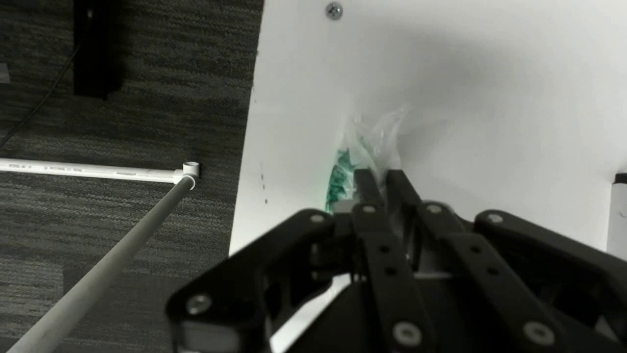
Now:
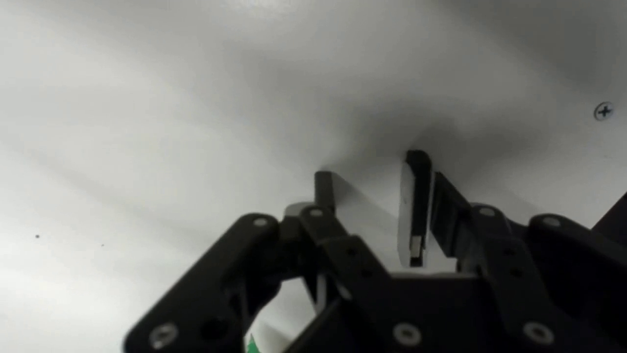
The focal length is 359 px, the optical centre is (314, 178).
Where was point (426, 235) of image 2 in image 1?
moved
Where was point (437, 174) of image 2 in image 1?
moved
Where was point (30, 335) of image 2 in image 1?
out of view
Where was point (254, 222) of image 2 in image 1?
on the gripper
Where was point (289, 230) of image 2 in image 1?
on the gripper
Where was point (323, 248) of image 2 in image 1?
on the gripper
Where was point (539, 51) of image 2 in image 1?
out of view
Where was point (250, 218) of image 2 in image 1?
on the gripper
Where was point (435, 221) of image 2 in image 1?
on the gripper
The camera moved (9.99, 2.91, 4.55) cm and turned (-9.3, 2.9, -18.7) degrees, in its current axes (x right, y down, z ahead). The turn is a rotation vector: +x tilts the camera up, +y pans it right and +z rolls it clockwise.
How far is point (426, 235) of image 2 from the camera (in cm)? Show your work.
Match in image 1: it moved, so can't triangulate
Estimated depth ≈ 15.7 cm
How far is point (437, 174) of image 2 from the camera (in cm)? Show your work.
Match in image 1: it moved, so can't triangulate
Estimated depth ≈ 16.1 cm
